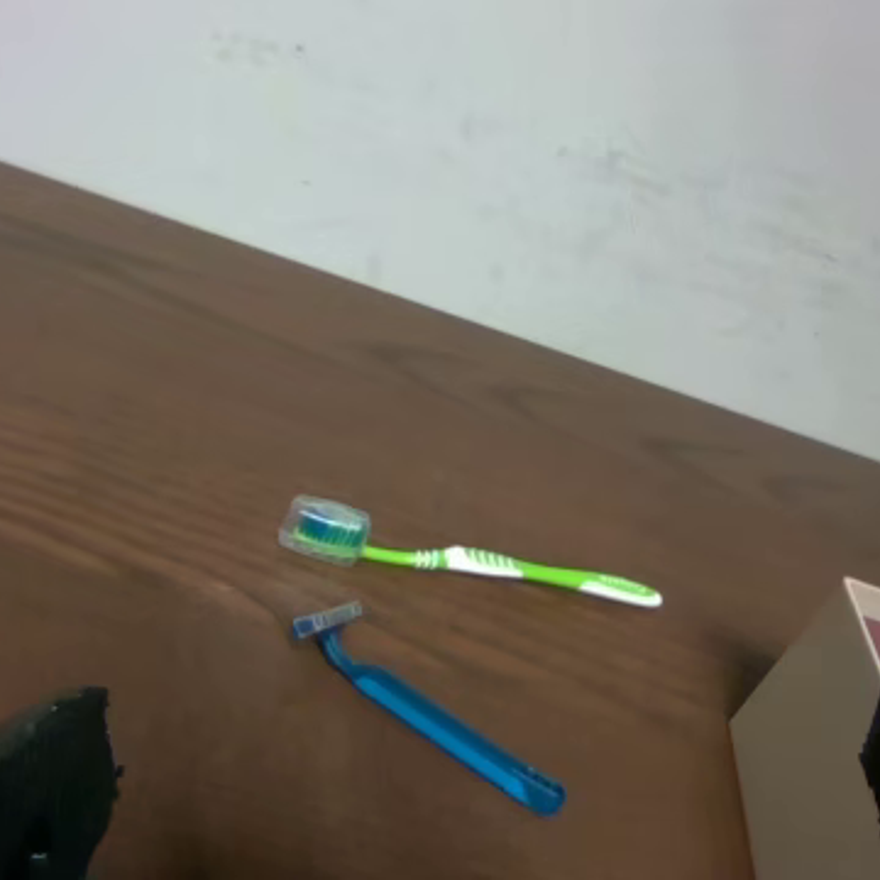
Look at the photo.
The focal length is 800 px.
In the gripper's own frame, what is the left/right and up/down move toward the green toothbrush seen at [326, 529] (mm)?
Left 64 mm, then down 111 mm
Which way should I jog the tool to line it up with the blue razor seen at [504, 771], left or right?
Right
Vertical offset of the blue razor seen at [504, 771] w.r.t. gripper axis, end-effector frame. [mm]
Down 157 mm
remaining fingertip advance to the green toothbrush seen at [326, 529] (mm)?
219 mm
